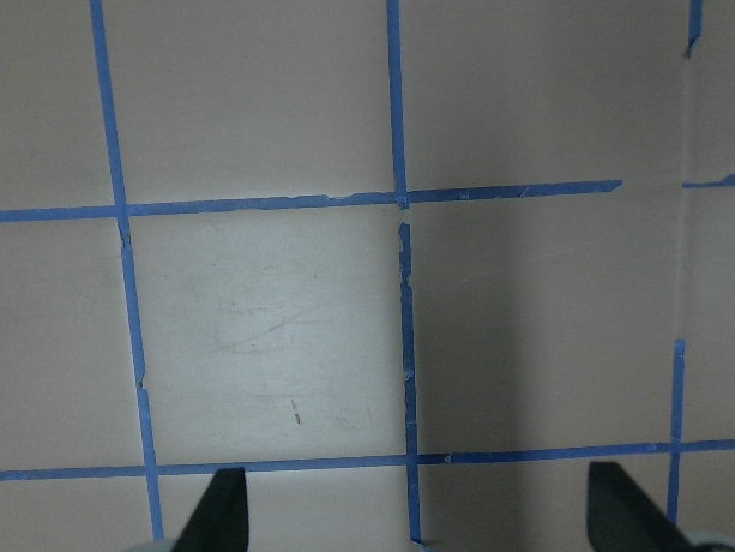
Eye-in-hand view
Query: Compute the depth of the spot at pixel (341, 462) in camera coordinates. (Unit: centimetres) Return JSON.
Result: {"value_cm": 51.4}
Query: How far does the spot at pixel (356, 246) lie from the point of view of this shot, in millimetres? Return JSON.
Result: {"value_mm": 481}
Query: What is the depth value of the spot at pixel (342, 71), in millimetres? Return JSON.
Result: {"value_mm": 458}
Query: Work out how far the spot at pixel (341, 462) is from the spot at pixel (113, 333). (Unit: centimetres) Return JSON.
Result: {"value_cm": 23.6}
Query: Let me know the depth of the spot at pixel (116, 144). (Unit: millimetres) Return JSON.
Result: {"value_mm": 469}
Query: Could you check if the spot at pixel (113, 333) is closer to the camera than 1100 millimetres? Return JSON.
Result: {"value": true}
